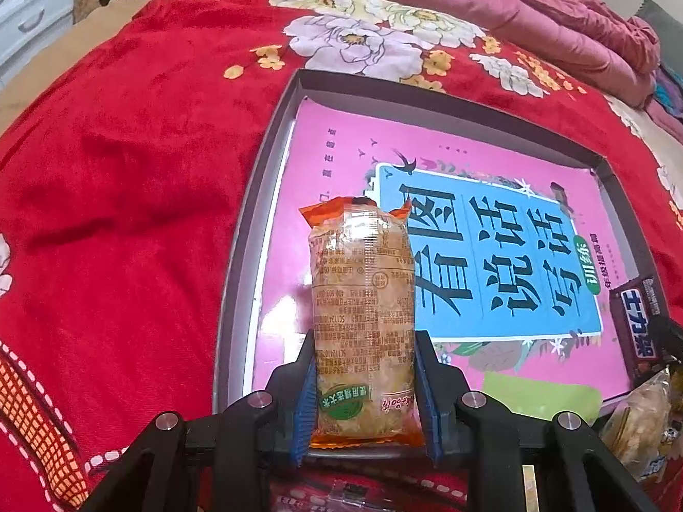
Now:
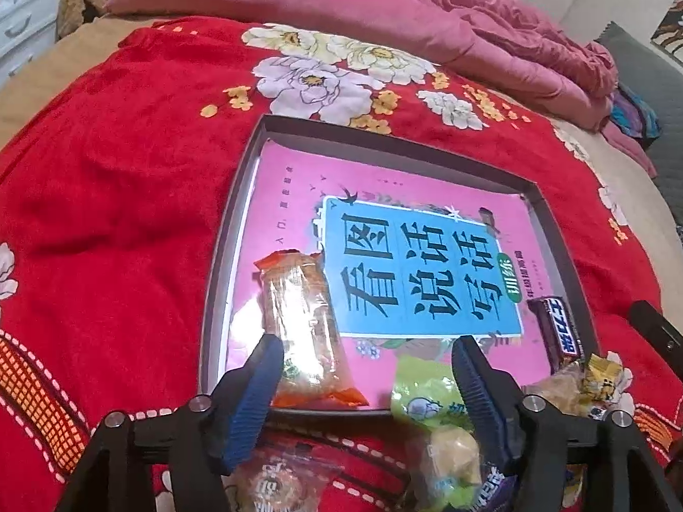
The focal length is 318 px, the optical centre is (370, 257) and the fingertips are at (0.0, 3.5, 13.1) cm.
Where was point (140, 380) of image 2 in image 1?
[142, 399]
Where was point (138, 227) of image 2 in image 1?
[145, 209]
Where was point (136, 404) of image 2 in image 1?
[138, 425]
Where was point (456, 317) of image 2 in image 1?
[537, 313]
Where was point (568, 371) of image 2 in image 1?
[658, 380]
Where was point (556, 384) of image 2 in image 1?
[646, 396]
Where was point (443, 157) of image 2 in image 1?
[509, 122]
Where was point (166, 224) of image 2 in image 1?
[178, 204]
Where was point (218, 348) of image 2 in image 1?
[243, 360]
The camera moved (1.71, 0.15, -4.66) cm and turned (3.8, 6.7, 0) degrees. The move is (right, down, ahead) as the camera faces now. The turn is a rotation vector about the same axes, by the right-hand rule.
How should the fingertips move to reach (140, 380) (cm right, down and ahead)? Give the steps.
Same point in image 1: (142, 399)
Lens distortion: noticeable, but triangulation still works here
With the camera's turn undone = (142, 399) rotated by (-3.8, -6.7, 0) degrees = (70, 441)
Shift in x = 70 - 140 = -70 px
Pixels from centre = 70 - 370 = -300 px
Depth = (focal length × move right - pixels from centre × move ahead) / shift = (318 × 1.71 - (-300) × (-4.66)) / (-70) = (543.78 - 1398) / (-70) = -854.22 / (-70) = 12.2 cm
Right of the camera ≈ -11.8 cm
Down from the camera ≈ 6.3 cm
Offset = (right, down, depth) - fingertips = (-11.8, 6.3, 12.2) - (0.0, 3.5, 13.1) = (-11.8, 2.8, -0.9) cm
Is that point where the fingertips would close? no
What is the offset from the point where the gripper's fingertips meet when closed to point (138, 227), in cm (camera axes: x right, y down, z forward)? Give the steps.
Same point in image 1: (145, 209)
Lens distortion: too large to triangulate
Depth ≈ 18.3 cm
Right of the camera ≈ -16.7 cm
Down from the camera ≈ -2.2 cm
Offset = (right, down, depth) - fingertips = (-16.7, -2.2, 18.3) - (0.0, 3.5, 13.1) = (-16.7, -5.7, 5.2) cm
Is that point where the fingertips would close? no
